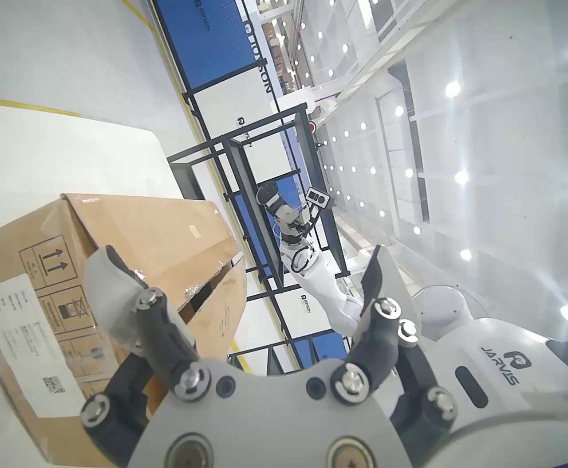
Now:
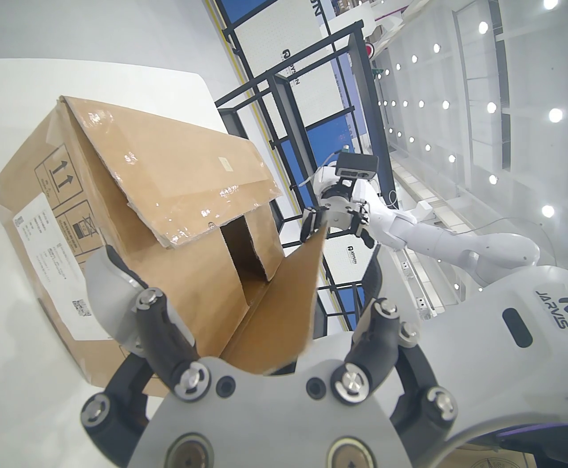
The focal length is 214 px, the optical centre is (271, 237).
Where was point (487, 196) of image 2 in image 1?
[414, 245]
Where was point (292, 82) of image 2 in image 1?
[245, 146]
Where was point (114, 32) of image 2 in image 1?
[69, 79]
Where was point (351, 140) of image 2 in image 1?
[298, 195]
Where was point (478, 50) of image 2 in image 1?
[396, 128]
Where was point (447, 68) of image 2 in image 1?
[372, 142]
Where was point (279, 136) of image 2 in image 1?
[233, 190]
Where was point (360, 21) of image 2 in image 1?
[304, 103]
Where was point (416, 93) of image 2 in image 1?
[349, 160]
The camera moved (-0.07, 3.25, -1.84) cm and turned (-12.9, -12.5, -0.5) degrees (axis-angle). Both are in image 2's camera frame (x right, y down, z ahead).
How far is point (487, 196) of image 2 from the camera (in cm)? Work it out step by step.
Same point in image 1: (414, 245)
Lens distortion: too large to triangulate
Estimated depth ~ 440.2 cm
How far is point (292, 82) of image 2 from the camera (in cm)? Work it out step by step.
Same point in image 1: (245, 146)
Lens distortion: small
With the camera's turn undone = (245, 146) rotated by (12.9, 12.5, 0.5) degrees = (293, 82)
Shift in x = 293 - 292 = 1 px, too small to triangulate
Estimated depth ~ 254.3 cm
